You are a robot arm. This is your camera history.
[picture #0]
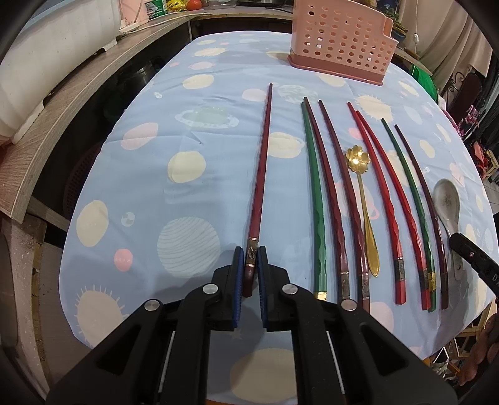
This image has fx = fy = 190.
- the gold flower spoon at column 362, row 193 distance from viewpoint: 15 cm
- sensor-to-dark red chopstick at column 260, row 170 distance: 16 cm
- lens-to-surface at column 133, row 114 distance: 20 cm
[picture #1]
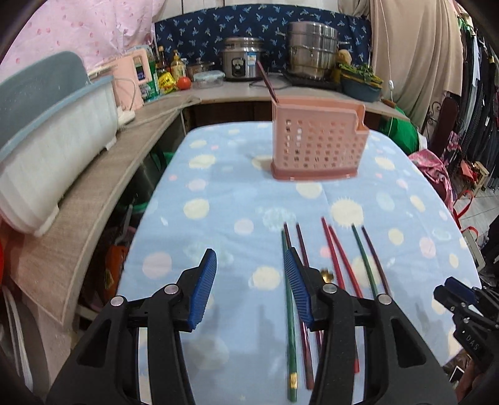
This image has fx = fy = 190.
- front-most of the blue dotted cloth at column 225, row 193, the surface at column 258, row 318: the surface at column 258, row 318
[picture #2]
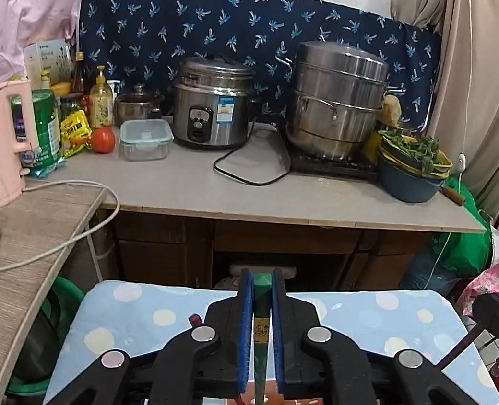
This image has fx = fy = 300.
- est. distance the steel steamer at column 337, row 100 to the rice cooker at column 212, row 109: 34 cm
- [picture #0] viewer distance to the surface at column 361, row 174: 16 cm
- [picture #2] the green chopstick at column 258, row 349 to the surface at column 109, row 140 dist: 81 cm
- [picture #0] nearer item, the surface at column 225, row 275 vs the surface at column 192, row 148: the surface at column 225, row 275
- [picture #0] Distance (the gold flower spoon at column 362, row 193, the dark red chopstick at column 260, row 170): 9 cm
